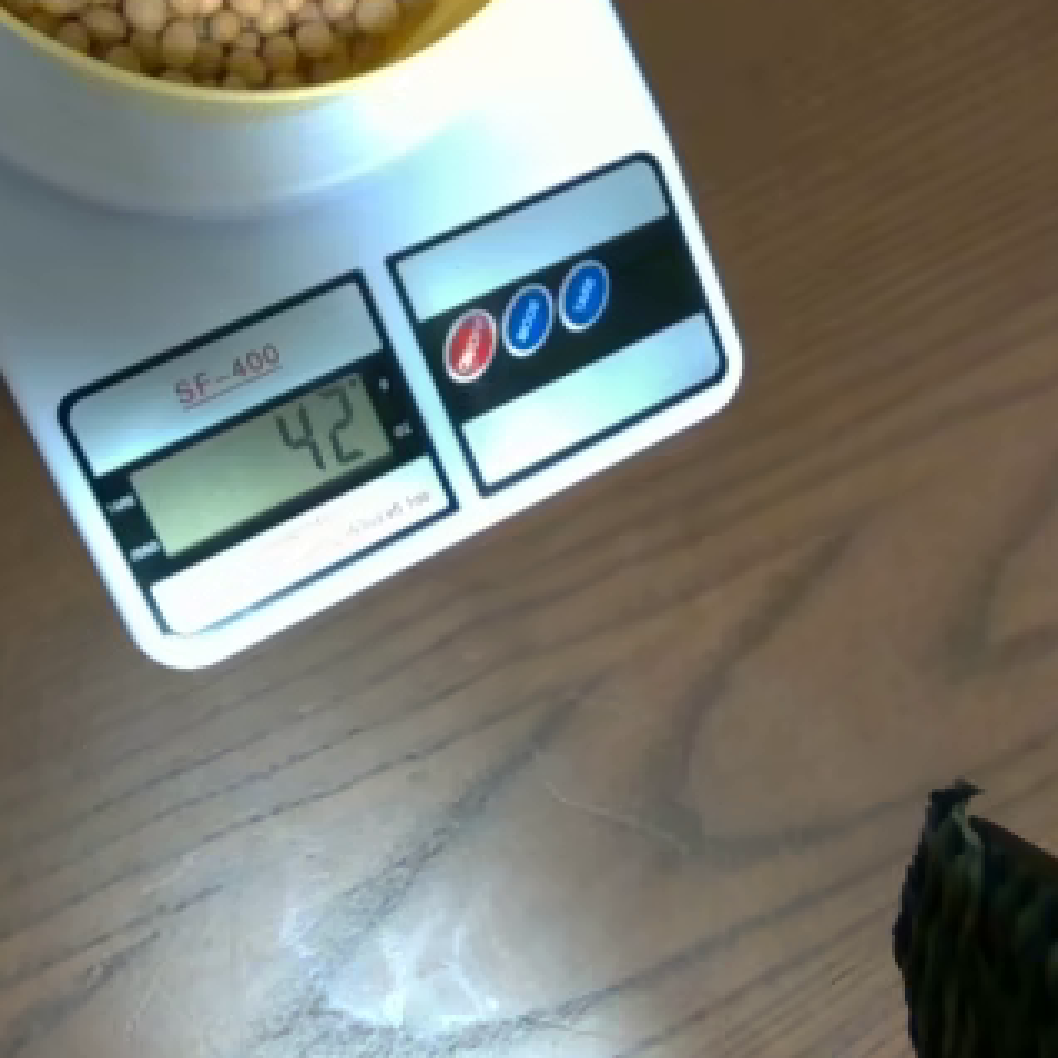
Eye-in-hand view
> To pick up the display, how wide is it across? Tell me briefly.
roughly 1.8 cm
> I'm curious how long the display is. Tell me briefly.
Best guess, 5.1 cm.
